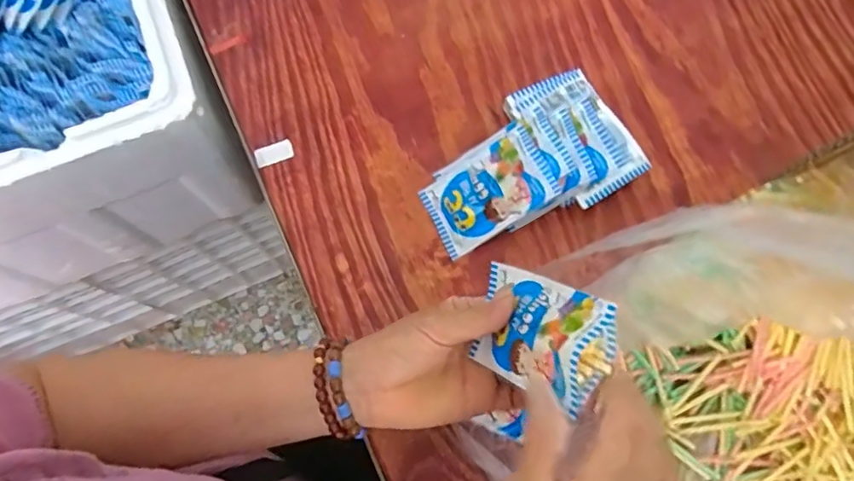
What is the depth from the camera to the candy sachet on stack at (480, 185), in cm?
44.9
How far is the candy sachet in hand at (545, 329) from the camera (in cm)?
32.3
